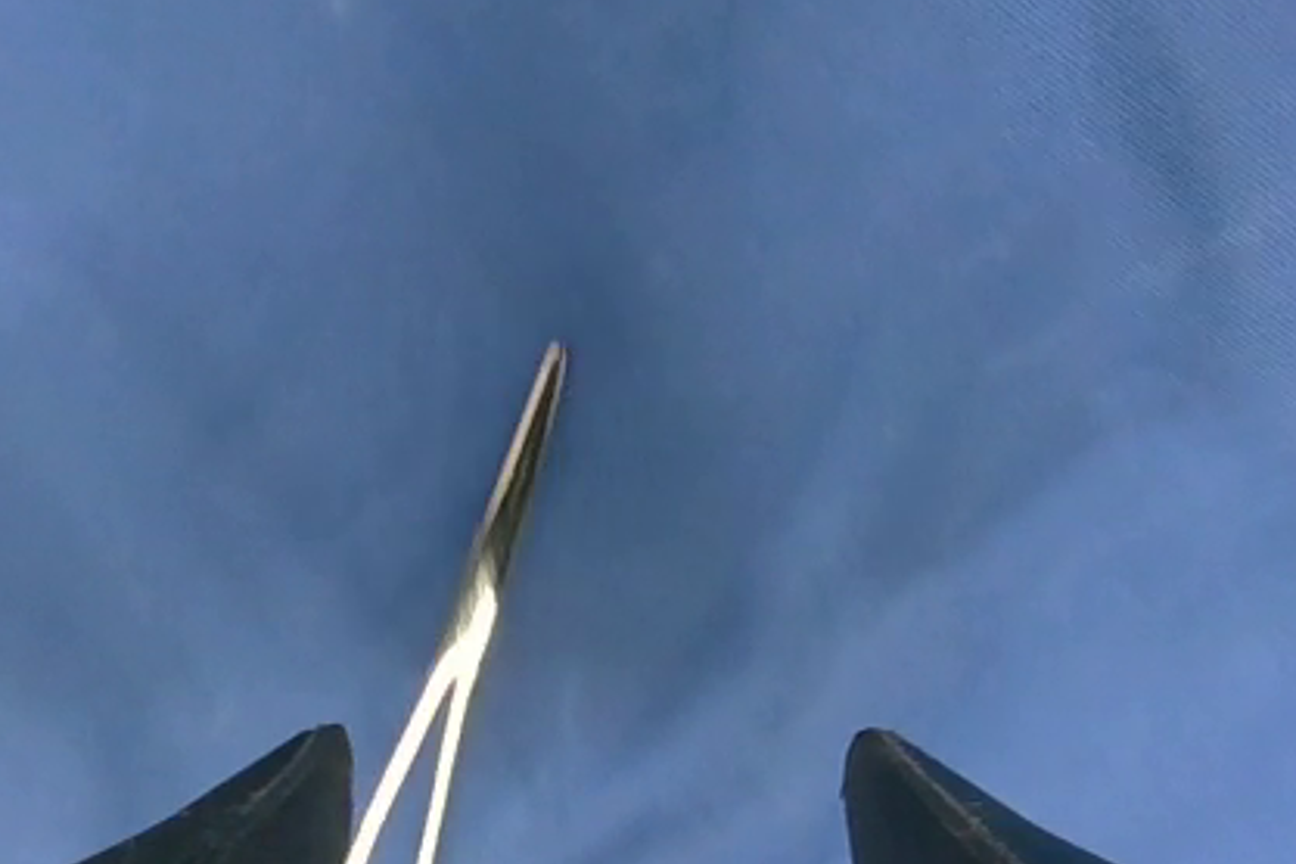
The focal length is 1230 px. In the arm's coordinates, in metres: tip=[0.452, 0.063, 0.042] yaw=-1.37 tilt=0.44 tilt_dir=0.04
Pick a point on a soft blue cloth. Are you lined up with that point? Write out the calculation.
Soft blue cloth: pixel (1052, 247)
Spot straight below the gripper: (587, 677)
Offset right in the picture ≈ 0.055 m
Offset up in the picture ≈ 0.057 m
Picture right, in the arm's axes = (cos(yaw), sin(yaw)) = (cos(-1.37), sin(-1.37)) = (0.199, -0.980)
Picture up, in the arm's axes = (-sin(yaw), cos(yaw)) = (0.980, 0.199)
Move = offset right · picture right + offset up · picture up = 0.055 · (0.199, -0.980) + 0.057 · (0.980, 0.199) = (0.067, -0.043) m
Target = tip + move = (0.452, 0.063) + (0.067, -0.043) = (0.519, 0.020) m
Distance to move = √(0.067² + (-0.043)²) = 0.080 m
Lined up (within 0.02 m)? 0.080 ≥ 0.02, so no
